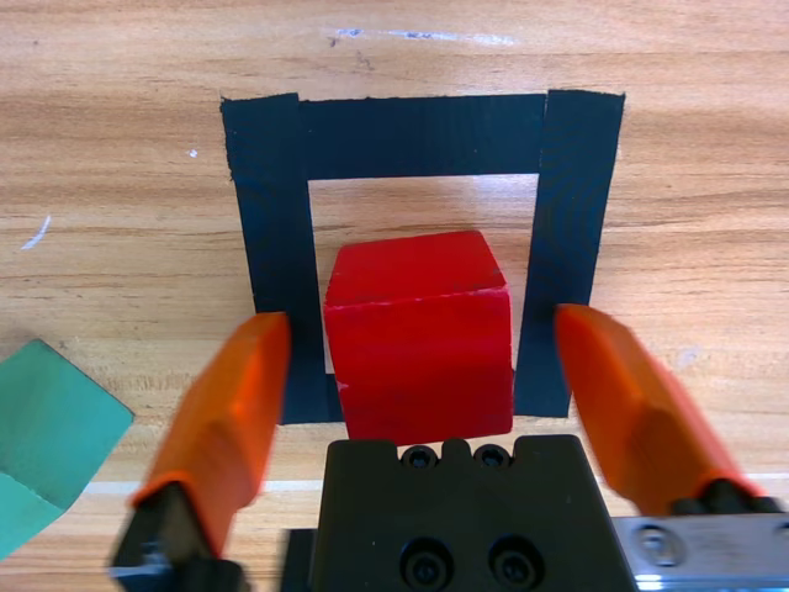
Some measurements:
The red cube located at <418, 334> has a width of 0.039 metres.
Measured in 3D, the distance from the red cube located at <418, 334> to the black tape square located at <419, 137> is 0.055 metres.
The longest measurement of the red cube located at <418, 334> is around 0.055 metres.
